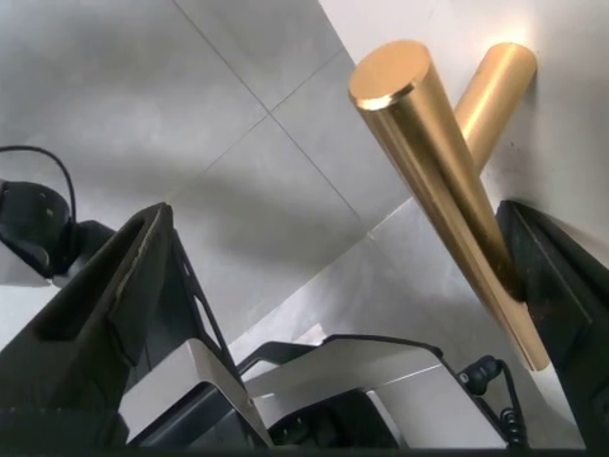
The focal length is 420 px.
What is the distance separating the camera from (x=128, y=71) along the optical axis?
532mm

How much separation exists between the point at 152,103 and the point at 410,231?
558 millimetres

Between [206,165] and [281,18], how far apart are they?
247 mm

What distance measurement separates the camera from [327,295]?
0.936 metres

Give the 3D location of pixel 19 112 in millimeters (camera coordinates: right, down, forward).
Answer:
(-366, -149, 530)

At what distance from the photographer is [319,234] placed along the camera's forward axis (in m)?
0.856

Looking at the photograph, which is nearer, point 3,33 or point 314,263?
point 3,33

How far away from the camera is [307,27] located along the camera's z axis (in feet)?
1.862

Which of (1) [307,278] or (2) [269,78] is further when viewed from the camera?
(1) [307,278]

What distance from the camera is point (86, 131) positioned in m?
0.571

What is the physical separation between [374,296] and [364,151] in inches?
11.88

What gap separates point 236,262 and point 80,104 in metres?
0.407

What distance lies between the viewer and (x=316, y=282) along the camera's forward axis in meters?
0.966

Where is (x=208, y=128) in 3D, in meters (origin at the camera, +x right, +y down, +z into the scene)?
(-0.144, -0.149, 0.623)

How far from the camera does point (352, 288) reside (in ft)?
2.962

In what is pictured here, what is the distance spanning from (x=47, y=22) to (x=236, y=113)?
0.252 meters

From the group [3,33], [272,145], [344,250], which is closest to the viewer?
[3,33]

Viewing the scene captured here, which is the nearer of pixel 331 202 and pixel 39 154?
pixel 39 154

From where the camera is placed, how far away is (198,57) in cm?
54.8

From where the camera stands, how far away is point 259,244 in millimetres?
825

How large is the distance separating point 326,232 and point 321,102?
29.4cm

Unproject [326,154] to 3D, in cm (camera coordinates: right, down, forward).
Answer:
(3.8, -12.9, 72.4)

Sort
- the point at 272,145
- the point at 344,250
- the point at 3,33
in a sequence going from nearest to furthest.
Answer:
the point at 3,33 < the point at 272,145 < the point at 344,250
